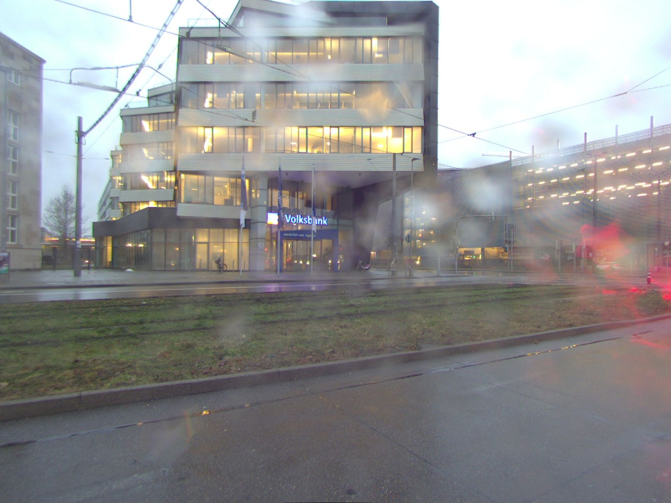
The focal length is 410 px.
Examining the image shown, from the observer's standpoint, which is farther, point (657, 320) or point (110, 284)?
point (110, 284)

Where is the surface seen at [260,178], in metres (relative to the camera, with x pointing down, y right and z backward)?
(-6.02, -6.52, -35.57)

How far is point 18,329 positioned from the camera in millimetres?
7341

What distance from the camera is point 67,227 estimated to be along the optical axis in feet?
238

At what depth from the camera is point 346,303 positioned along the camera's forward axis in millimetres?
11807

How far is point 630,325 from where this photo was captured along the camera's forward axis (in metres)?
9.36

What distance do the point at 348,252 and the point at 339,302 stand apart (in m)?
31.5

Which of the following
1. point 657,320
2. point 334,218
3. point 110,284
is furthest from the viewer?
point 334,218

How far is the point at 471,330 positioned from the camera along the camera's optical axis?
7.59m

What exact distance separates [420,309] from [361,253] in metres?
31.9

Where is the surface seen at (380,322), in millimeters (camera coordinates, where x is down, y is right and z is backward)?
(1346, 876, -8117)

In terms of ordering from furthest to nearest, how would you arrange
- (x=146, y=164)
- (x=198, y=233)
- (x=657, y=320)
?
(x=146, y=164) > (x=198, y=233) > (x=657, y=320)

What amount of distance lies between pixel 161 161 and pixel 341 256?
90.5 feet

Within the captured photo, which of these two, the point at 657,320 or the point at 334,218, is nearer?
the point at 657,320

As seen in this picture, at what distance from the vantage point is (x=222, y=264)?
37730 mm

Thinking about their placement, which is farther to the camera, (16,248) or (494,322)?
(16,248)

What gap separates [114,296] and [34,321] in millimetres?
4542

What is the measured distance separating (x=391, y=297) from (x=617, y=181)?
7983 cm

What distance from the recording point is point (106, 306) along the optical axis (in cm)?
1046

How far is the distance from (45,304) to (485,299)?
12.6 metres

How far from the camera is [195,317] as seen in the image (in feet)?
29.1

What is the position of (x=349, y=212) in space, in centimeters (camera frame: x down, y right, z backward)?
(-401, 152, -4423)

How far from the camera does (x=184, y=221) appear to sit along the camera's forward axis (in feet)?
123
